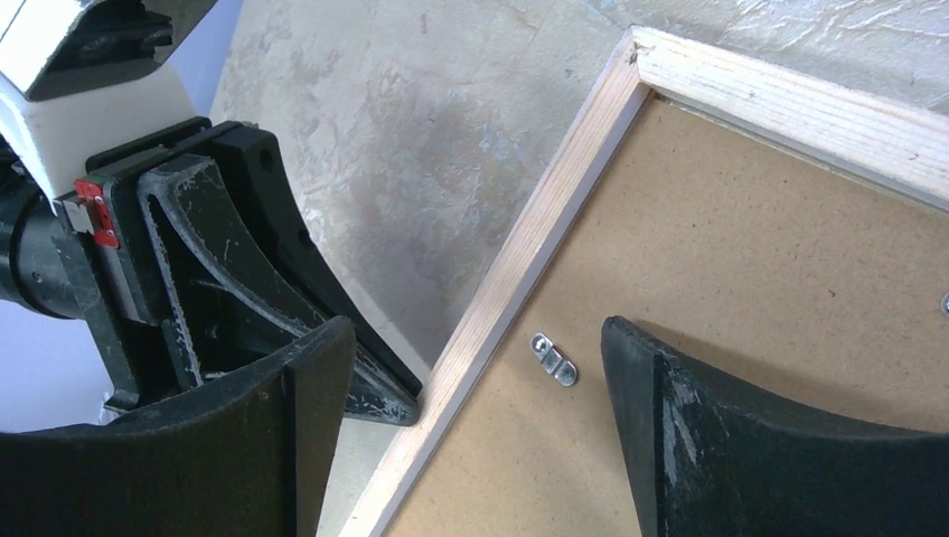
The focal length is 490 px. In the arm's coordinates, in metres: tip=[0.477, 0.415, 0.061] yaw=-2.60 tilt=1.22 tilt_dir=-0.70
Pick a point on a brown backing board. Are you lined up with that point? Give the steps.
Brown backing board: pixel (776, 267)
Going straight down, the gripper lands at: (537, 332)
Gap right in the picture ≈ 0.076 m
Gap up in the picture ≈ 0.012 m
Picture right, in the arm's axes = (cos(yaw), sin(yaw)) = (cos(-2.60), sin(-2.60)) = (-0.857, -0.516)
Picture up, in the arm's axes = (-sin(yaw), cos(yaw)) = (0.516, -0.857)
Move = gap right × picture right + gap up × picture up = 0.076 × (-0.857, -0.516) + 0.012 × (0.516, -0.857) = (-0.059, -0.050) m
New position = tip + move = (0.477, 0.415) + (-0.059, -0.050) = (0.418, 0.365) m
Length of the move = √((-0.059)² + (-0.050)²) = 0.077 m
Lined up (within 0.02 m)? 0.077 ≥ 0.02, so no
